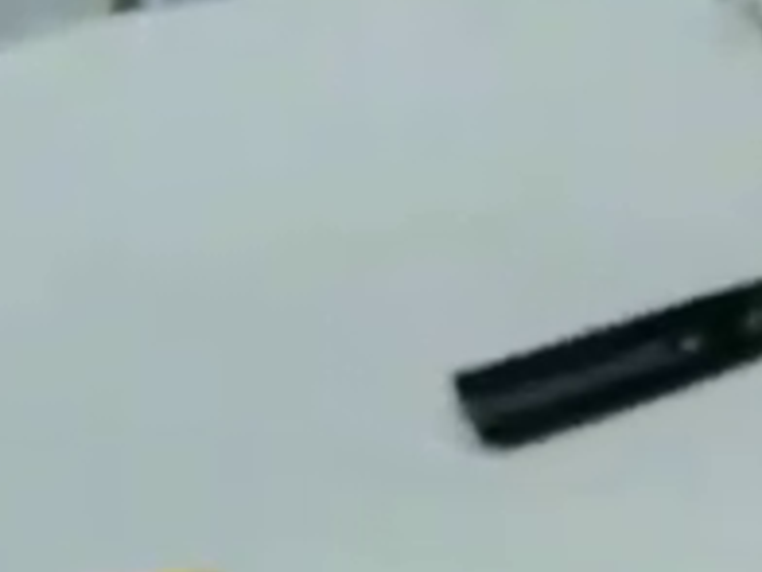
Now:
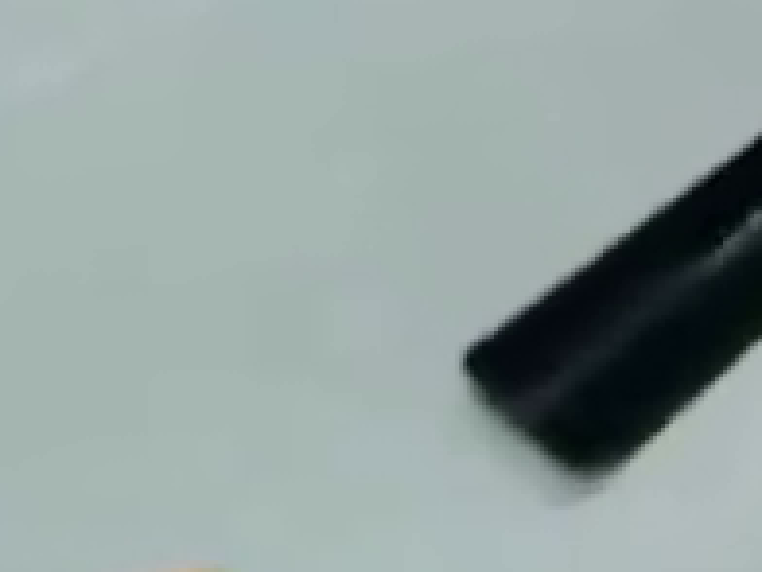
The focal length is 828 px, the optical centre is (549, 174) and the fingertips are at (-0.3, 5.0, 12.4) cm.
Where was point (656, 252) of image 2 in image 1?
[600, 346]
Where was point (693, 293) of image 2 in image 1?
[603, 383]
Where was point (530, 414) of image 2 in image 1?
[477, 414]
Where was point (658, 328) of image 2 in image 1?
[574, 398]
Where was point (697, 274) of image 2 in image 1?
[607, 369]
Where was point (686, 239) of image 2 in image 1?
[618, 344]
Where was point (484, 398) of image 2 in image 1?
[461, 410]
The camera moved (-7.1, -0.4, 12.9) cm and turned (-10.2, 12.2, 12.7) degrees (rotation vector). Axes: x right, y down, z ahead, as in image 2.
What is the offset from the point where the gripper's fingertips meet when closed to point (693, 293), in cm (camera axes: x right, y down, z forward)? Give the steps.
Same point in image 1: (603, 383)
Lens distortion: small
Corrected for the turn = (603, 383) rotated by (10.2, -12.2, -12.7) degrees = (455, 235)
Parallax in x = 455 - 693 = -238 px
Pixels from centre = 455 - 549 = -94 px
Depth = (focal length * move right - pixels from centre * move ahead) / parallax = (828 * (-7.1) - (-94) * 12.9) / (-238) = (-5878.8 - (-1212.6)) / (-238) = -4666.2 / (-238) = 19.6 cm
Right of the camera = (x - centre x) * depth / focal length = (693 - 549) * 19.6 / 828 = 3.4 cm
Down from the camera = (y - centre y) * depth / focal length = (293 - 174) * 19.6 / 828 = 2.8 cm
Offset = (right, down, depth) - fingertips = (3.4, 2.8, 19.6) - (-0.3, 5.0, 12.4) = (3.7, -2.2, 7.2) cm
Is that point where the fingertips would close? no
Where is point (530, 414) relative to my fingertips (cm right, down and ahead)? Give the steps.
Same point in image 1: (477, 414)
Lens distortion: small
Corrected for the turn = (477, 414) rotated by (10.2, -12.2, -12.7) degrees = (340, 296)
Parallax in x = 340 - 530 = -190 px
Pixels from centre = 340 - 549 = -209 px
Depth = (focal length * move right - pixels from centre * move ahead) / parallax = (828 * (-7.1) - (-209) * 12.9) / (-190) = (-5878.8 - (-2696.1)) / (-190) = -3182.7 / (-190) = 16.8 cm
Right of the camera ~ -0.4 cm
Down from the camera ~ 5.0 cm
Offset = (right, down, depth) - fingertips = (-0.4, 5.0, 16.8) - (-0.3, 5.0, 12.4) = (-0.1, 0.0, 4.4) cm
Is that point where the fingertips would close? no
